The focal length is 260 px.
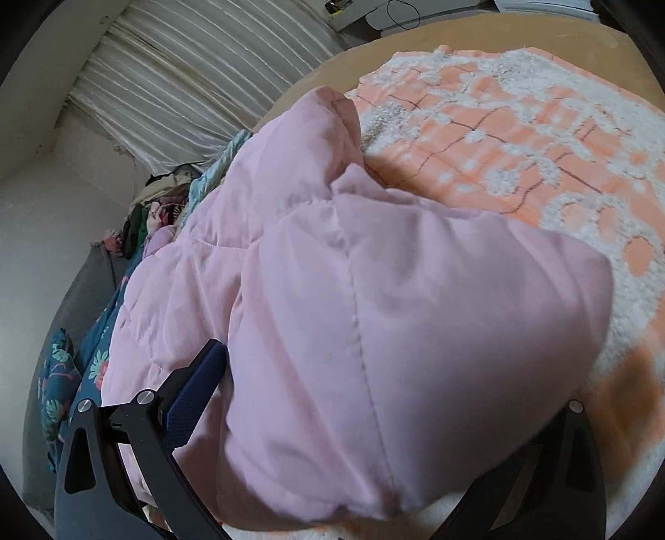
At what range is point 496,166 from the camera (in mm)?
114

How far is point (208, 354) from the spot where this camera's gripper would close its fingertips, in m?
0.063

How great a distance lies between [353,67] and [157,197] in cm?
195.8

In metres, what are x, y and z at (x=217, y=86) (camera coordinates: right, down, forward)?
(-1.056, -1.749, 1.737)

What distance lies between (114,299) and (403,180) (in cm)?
138.4

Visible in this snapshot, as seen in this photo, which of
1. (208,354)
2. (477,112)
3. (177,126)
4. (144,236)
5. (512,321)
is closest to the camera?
(512,321)

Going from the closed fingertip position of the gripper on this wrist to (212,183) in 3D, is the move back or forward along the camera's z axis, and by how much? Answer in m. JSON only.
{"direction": "forward", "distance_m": 0.739}

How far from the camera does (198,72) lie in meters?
1.564

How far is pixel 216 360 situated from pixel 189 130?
2638mm

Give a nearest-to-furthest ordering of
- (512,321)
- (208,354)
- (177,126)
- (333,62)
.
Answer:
(512,321)
(208,354)
(333,62)
(177,126)

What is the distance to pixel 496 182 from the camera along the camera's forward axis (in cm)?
11.0

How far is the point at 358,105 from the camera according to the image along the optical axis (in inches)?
11.47

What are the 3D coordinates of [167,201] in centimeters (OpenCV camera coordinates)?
(-135.2, -59.4, 174.3)

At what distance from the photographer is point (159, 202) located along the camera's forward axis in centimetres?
170.5

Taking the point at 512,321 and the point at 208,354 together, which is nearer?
the point at 512,321

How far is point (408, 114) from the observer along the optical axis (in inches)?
7.74

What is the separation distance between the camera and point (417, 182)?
0.502ft

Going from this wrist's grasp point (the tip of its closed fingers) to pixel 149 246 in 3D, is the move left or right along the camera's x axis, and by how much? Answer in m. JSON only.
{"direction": "left", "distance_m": 1.017}

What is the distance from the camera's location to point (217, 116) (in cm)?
191.1

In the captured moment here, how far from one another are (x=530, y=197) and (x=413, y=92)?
196 millimetres

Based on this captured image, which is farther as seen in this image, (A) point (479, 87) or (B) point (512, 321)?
(A) point (479, 87)

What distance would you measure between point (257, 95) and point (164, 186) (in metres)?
1.200

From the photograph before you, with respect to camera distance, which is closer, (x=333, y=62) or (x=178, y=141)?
(x=333, y=62)

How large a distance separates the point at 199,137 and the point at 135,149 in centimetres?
71.1

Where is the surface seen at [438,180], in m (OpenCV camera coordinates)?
(0.067, -0.057, 0.142)

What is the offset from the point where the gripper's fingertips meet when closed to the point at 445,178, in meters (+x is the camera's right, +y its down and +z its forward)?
(0.069, -0.095, 0.009)

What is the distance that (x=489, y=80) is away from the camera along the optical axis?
144mm
